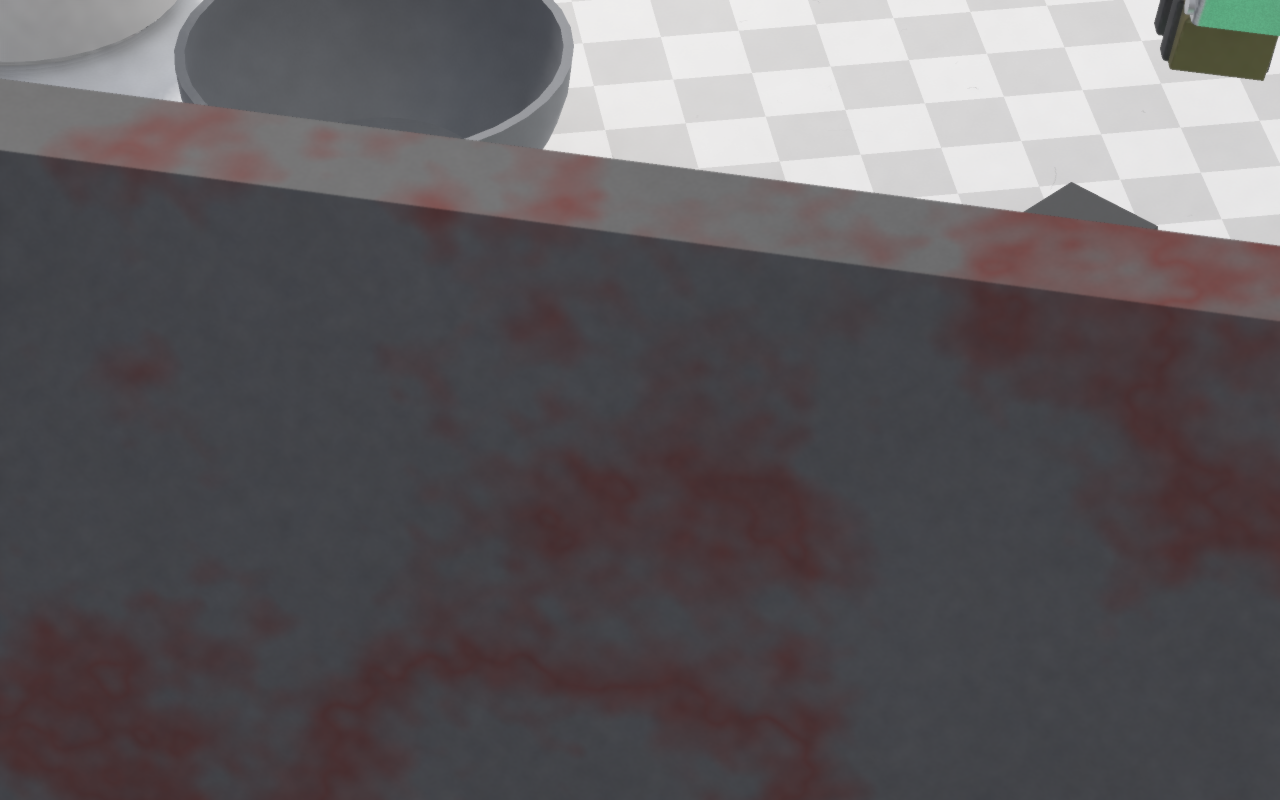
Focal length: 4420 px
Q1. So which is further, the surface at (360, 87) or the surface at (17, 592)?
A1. Looks like the surface at (360, 87).

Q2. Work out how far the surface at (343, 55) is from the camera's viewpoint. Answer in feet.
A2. About 4.3 feet from the camera.

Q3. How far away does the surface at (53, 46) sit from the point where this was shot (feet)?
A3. That's 4.4 feet.

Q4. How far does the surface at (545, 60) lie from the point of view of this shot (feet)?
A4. Estimated at 4.2 feet.

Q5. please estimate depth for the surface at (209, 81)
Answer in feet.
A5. Depth: 4.2 feet.

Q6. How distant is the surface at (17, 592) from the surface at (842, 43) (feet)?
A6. Estimated: 2.1 feet.

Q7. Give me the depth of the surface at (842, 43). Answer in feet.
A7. It's about 4.5 feet away.

